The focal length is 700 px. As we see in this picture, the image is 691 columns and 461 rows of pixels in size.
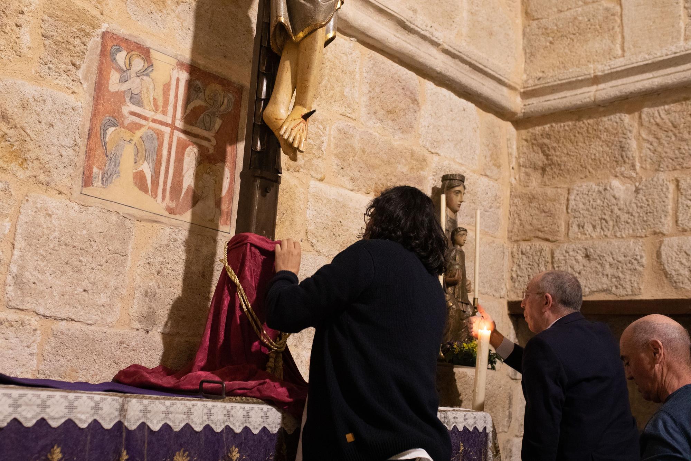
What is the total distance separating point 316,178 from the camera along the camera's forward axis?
11.7ft

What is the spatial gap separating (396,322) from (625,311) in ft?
9.09

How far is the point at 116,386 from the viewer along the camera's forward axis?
6.59 ft

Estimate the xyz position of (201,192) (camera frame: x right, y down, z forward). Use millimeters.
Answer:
(-610, -160, 2984)

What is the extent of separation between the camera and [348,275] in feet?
6.23

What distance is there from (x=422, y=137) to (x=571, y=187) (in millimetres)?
1123

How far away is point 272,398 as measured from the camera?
2.09m

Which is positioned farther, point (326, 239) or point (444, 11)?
point (444, 11)

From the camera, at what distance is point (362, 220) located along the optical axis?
3783 mm

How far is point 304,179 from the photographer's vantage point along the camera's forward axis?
11.5 feet

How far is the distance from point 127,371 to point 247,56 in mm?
1611

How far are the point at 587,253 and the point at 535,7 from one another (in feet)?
6.14

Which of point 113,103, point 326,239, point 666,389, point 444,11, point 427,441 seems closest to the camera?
point 427,441

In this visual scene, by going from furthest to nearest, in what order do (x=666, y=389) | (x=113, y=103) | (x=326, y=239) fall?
(x=326, y=239) > (x=113, y=103) > (x=666, y=389)

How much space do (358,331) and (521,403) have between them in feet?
10.1

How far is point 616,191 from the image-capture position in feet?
14.5

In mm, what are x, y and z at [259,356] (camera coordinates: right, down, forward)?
(-289, 420, 2354)

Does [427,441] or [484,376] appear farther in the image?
[484,376]

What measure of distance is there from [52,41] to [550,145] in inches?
131

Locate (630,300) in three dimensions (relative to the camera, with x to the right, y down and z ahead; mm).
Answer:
(1703, 416, 4207)

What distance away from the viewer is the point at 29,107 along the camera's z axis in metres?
2.48

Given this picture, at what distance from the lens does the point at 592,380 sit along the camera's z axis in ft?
8.82

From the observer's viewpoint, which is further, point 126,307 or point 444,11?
point 444,11
